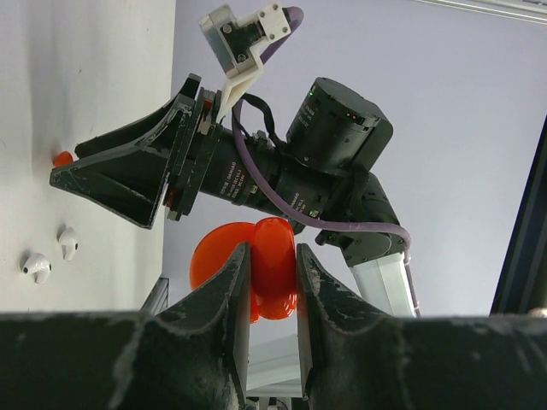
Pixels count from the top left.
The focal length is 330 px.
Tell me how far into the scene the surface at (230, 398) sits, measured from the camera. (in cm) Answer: About 7.3 cm.
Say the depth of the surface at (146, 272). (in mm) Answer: It's roughly 614 mm from the lens.
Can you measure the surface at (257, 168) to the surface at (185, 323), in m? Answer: Straight line: 0.195 m.
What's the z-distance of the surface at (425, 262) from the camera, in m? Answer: Looks like 0.875 m.
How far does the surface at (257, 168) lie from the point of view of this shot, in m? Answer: It's 0.255 m away.
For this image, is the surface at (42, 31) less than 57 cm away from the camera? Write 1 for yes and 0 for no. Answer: 1
